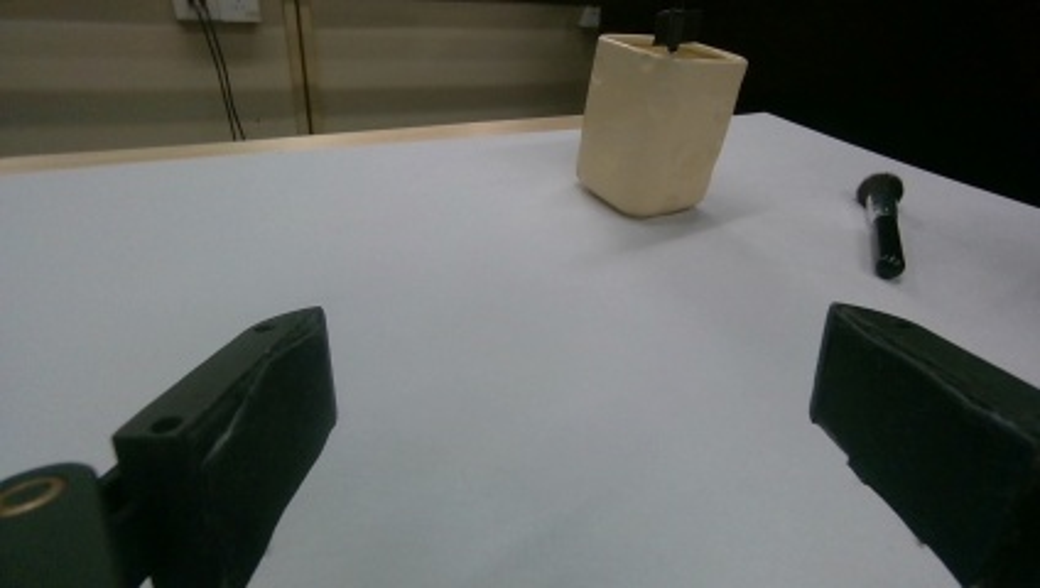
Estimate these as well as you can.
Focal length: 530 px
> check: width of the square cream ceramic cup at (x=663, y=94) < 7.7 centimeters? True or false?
false
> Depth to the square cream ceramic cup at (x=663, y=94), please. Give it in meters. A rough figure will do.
0.33
